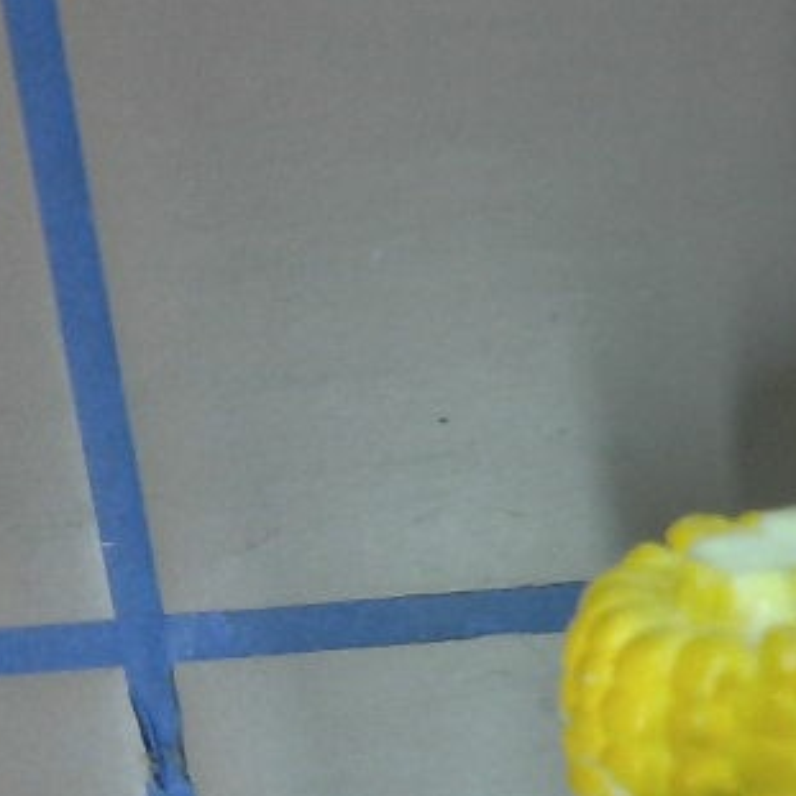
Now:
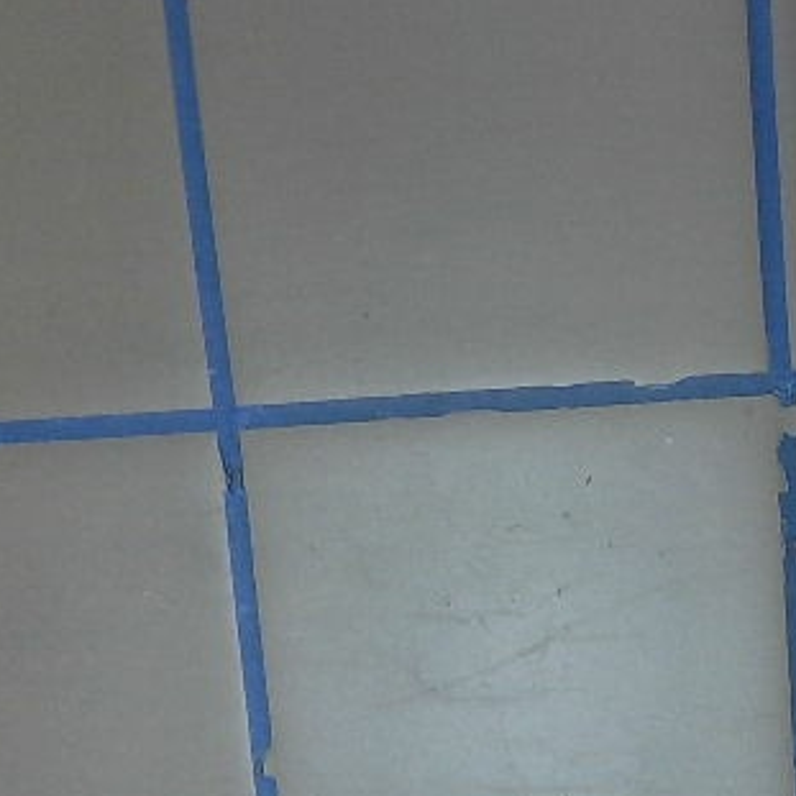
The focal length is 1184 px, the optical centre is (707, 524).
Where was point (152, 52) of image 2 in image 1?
out of view
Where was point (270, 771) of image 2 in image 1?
out of view
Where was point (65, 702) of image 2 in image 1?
out of view
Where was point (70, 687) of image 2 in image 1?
out of view
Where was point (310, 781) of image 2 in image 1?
out of view
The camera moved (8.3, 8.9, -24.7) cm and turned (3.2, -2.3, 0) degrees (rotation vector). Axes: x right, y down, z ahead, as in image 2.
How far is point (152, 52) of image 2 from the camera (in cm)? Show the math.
Match in image 1: out of view, so can't triangulate
Depth by eye ≈ 48.8 cm
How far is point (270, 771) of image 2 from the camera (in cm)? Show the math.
Match in image 1: out of view, so can't triangulate
Depth by eye ≈ 53.0 cm
